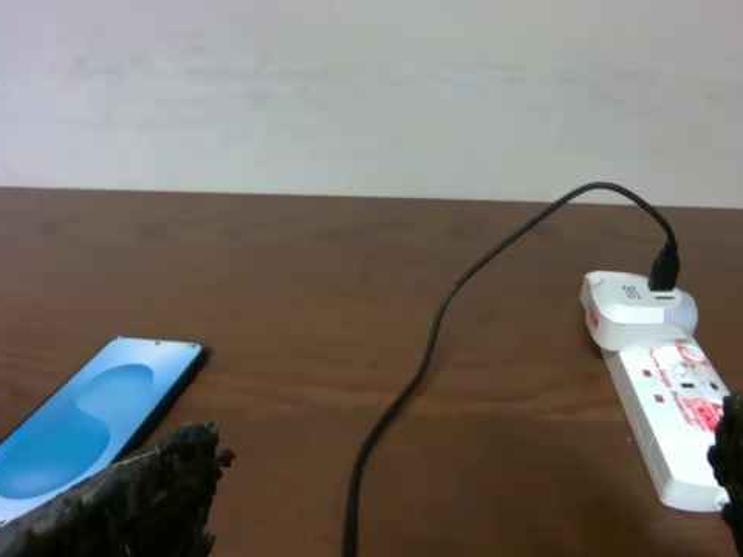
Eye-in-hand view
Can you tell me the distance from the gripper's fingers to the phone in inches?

11.7 inches

